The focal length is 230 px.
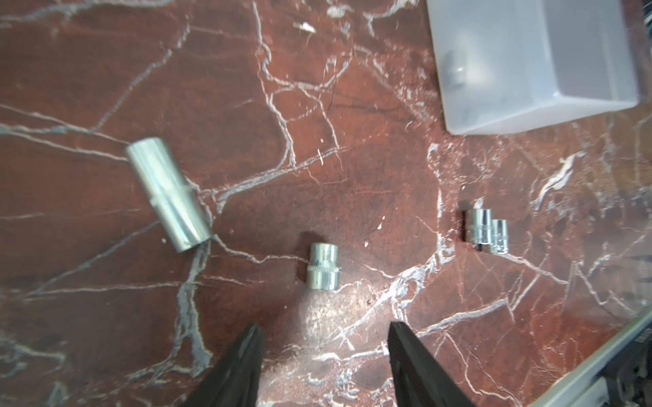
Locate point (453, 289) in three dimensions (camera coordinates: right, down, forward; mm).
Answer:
(100, 63, 177)

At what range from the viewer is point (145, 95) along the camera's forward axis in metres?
0.112

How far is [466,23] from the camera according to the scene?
15.9 cm

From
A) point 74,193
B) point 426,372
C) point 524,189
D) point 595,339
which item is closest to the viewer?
point 426,372

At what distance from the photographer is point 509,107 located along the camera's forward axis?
0.139 metres

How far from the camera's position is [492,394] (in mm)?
184

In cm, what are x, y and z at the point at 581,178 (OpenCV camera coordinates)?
(29.9, -2.6, 26.6)

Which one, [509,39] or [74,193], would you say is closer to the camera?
[74,193]

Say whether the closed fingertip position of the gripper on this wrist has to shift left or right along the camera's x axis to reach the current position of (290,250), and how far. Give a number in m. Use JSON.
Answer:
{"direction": "left", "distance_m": 0.020}

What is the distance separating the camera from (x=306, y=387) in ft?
0.423

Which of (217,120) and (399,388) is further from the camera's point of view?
(217,120)

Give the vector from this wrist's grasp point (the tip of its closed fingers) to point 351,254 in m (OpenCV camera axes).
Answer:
(0.017, -0.019, 0.051)

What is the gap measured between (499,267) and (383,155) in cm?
14.4

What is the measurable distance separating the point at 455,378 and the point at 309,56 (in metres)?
0.239

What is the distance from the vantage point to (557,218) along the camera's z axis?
0.240 meters

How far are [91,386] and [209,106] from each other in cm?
12.9

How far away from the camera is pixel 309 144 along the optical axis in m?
0.142

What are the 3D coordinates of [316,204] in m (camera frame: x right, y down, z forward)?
(-0.005, 0.001, 0.140)

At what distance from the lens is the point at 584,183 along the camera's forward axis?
0.268 metres

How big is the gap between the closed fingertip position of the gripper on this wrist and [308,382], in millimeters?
58

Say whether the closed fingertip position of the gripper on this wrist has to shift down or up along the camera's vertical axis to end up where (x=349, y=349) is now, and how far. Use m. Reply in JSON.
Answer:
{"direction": "down", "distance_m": 0.035}

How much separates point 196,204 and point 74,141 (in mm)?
56

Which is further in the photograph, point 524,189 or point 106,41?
point 524,189

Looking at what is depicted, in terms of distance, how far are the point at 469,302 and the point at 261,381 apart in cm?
16.2

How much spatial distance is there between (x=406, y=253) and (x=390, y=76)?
4.83 inches

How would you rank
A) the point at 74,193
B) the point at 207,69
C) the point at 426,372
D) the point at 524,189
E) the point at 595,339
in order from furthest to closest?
the point at 595,339 → the point at 524,189 → the point at 207,69 → the point at 74,193 → the point at 426,372

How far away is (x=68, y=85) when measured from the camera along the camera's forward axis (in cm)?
10.1
